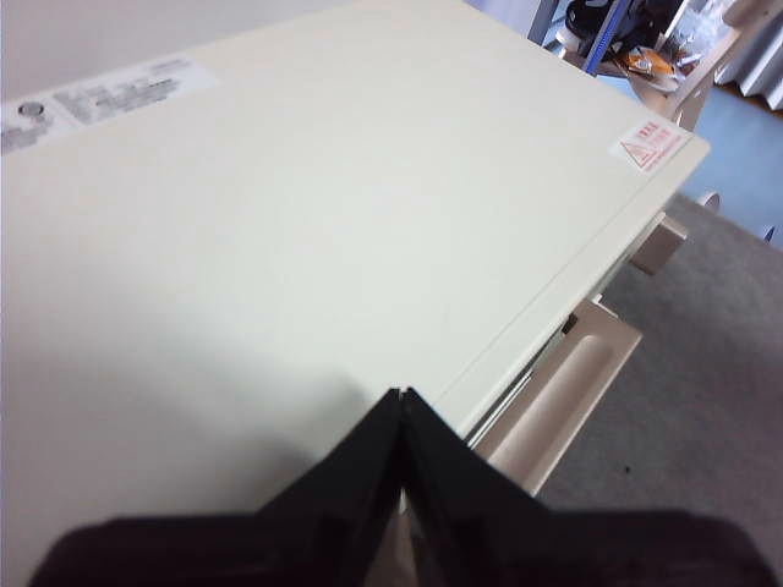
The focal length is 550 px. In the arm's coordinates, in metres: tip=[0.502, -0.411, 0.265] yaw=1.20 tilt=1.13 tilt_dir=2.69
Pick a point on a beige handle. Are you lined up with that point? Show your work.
Beige handle: at (536, 427)
Where the gripper would land if lowered vertically: (381, 495)
Gap right in the image: about 0.053 m
Gap up in the image: about 0.032 m
Image right, in the arm's axes = (cos(yaw), sin(yaw)) = (cos(1.20), sin(1.20)) = (0.362, 0.932)
Image up, in the arm's axes = (-sin(yaw), cos(yaw)) = (-0.932, 0.362)
Move = gap right * image right + gap up * image up = 0.053 * (0.362, 0.932) + 0.032 * (-0.932, 0.362) = (-0.011, 0.061) m
Goal = tip + move = (0.502, -0.411) + (-0.011, 0.061) = (0.491, -0.350) m
Length of the move = sqrt((-0.011)^2 + 0.061^2) = 0.062 m
Lined up (within 0.02 m)? 0.062 >= 0.02, so no
